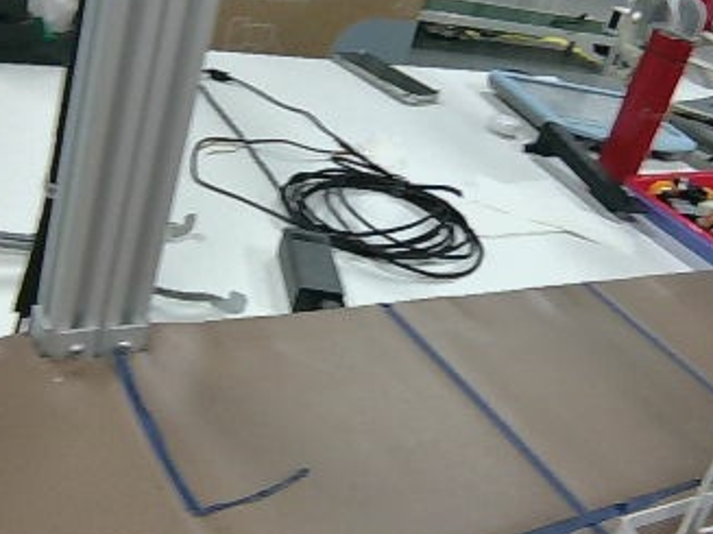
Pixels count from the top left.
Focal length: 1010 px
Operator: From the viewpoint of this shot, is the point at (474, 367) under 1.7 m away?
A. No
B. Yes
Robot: B.
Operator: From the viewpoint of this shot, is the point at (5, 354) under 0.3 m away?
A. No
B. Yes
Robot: A.
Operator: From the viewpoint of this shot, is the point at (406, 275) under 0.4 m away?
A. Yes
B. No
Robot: B.
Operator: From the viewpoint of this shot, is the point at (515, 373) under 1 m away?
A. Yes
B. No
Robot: A.
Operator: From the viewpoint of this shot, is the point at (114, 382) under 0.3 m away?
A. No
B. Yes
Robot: A.
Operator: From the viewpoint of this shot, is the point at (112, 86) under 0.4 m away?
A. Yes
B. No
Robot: B.
